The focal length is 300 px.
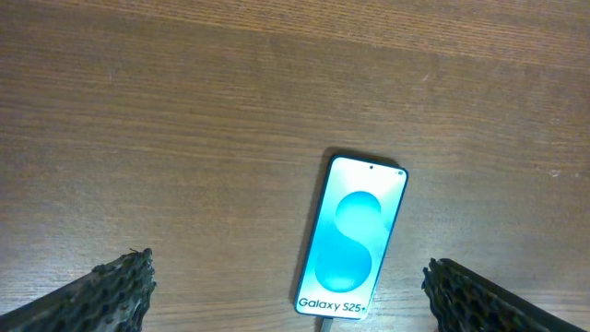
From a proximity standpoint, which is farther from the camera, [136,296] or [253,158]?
[253,158]

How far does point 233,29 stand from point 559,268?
0.430 meters

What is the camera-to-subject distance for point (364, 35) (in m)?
0.251

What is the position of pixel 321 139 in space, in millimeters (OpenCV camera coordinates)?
(22, -23, 262)

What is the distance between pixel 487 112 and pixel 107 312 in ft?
1.065

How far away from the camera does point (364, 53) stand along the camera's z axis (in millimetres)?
254

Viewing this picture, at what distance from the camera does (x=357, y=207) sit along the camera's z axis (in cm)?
27.1

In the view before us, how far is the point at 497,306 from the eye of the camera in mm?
71

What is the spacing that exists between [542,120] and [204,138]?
1.075 feet

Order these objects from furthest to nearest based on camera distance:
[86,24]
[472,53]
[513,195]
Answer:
[513,195] > [472,53] > [86,24]

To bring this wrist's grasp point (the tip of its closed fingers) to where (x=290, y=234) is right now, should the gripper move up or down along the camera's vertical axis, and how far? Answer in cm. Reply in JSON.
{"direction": "down", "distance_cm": 2.9}

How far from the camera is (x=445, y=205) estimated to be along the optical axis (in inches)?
11.71

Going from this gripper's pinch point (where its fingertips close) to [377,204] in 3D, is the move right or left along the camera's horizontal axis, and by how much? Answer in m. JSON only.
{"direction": "right", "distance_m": 0.075}

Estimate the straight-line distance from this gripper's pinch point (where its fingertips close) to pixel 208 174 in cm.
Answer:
17.5

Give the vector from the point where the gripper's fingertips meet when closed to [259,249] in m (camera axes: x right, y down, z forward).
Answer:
(-0.032, 0.042, 0.178)

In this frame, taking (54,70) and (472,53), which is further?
(472,53)

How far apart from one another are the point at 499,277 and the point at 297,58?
318mm

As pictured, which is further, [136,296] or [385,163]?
[385,163]

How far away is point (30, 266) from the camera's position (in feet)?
0.796

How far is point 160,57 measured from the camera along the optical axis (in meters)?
0.228

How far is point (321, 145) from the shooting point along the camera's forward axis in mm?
263

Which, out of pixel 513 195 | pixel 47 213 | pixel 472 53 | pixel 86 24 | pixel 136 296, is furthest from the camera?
pixel 513 195

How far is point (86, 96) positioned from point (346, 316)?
0.297 m

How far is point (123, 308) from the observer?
3.16 inches

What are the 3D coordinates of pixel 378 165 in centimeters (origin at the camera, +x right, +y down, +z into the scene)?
(7.3, -0.1, 26.7)

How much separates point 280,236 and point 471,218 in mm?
197

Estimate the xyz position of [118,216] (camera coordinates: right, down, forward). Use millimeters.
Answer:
(-147, 41, 246)
